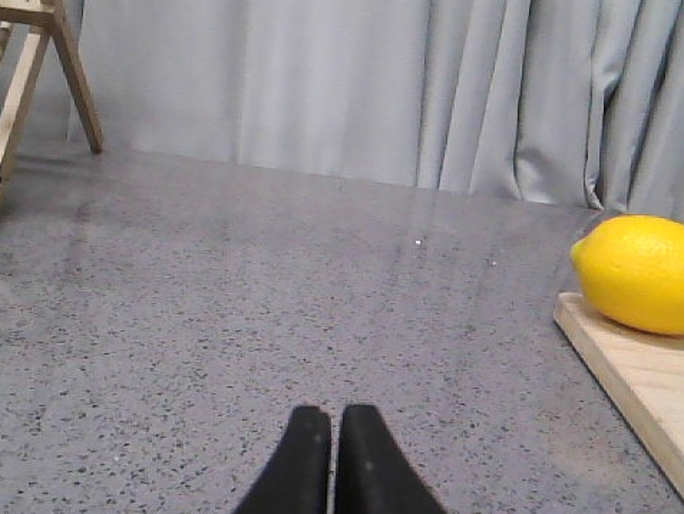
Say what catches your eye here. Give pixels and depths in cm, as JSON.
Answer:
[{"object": "lemon", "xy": [661, 274], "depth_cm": 37.5}, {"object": "grey stone counter", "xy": [237, 326], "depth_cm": 38.3}]

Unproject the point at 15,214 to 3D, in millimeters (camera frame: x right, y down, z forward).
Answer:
(-234, -30, 507)

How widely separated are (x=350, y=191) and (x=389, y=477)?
63.1 cm

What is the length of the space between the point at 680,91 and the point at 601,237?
0.418 m

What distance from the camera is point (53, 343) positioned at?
0.337 metres

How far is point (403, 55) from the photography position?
728 mm

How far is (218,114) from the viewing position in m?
0.753

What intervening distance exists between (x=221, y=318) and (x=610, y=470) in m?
0.208

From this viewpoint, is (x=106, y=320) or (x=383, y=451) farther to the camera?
(x=106, y=320)

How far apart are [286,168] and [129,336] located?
44.7cm

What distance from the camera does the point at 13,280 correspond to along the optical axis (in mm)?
400

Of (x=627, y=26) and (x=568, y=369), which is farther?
(x=627, y=26)

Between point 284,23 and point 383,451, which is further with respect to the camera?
point 284,23

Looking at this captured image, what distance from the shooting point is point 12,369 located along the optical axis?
1.022 ft

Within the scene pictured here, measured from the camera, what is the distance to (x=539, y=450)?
0.305 metres

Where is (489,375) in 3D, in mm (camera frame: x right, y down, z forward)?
(76, 61, 367)

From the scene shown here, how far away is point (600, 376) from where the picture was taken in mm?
369

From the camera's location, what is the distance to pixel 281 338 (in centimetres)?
37.5
